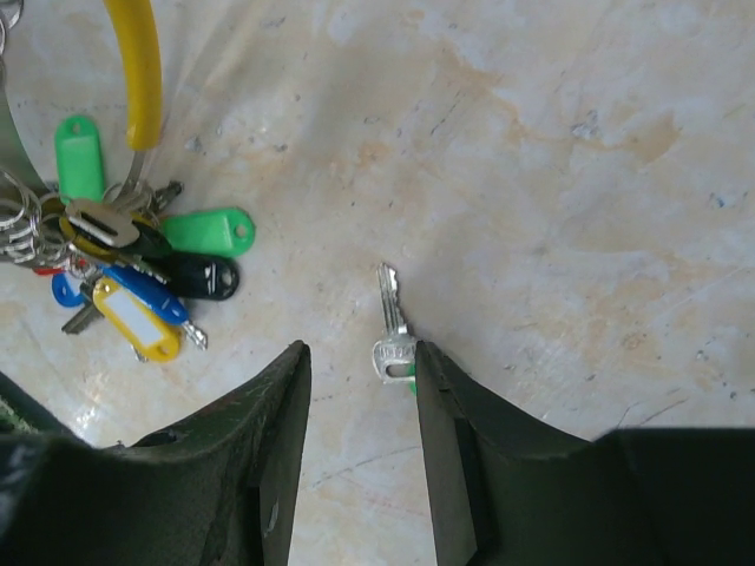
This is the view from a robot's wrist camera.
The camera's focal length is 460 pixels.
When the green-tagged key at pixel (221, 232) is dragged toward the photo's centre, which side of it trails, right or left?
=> left
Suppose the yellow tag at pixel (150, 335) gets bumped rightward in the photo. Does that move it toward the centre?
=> yes
